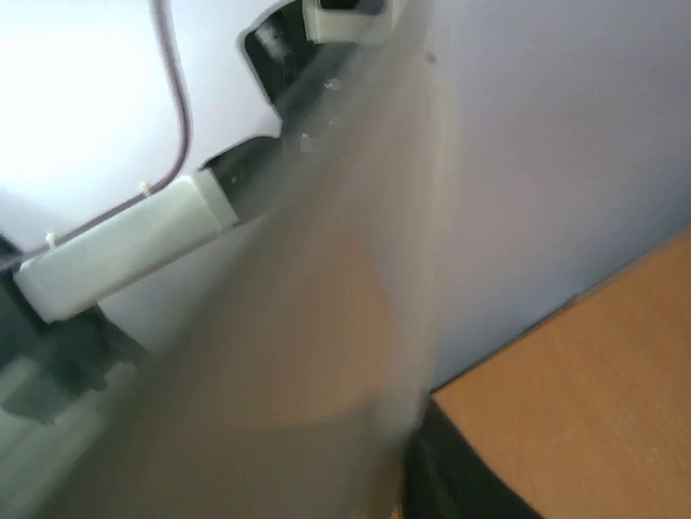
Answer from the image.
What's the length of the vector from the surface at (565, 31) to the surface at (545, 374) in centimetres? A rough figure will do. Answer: 38
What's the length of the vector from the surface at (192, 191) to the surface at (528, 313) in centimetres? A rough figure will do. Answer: 49
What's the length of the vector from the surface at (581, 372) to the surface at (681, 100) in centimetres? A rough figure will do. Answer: 33
